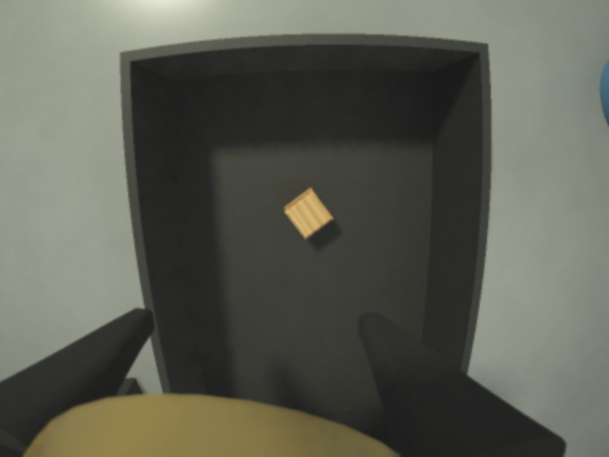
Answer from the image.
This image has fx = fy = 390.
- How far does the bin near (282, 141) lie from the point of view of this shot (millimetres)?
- 223 millimetres.
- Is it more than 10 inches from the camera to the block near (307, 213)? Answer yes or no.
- No.
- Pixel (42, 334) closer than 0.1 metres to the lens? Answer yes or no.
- No.
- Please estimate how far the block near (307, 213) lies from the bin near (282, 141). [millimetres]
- 46 millimetres.
